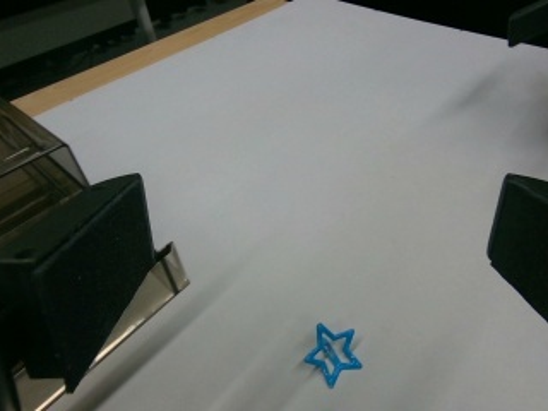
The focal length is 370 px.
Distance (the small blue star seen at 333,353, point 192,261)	11.1 centimeters
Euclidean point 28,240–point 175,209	22.7 centimeters
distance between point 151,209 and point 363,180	16.8 centimeters
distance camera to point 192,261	25.5 centimeters
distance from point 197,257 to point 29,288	20.0 centimeters
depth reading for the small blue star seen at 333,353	20.1 centimeters
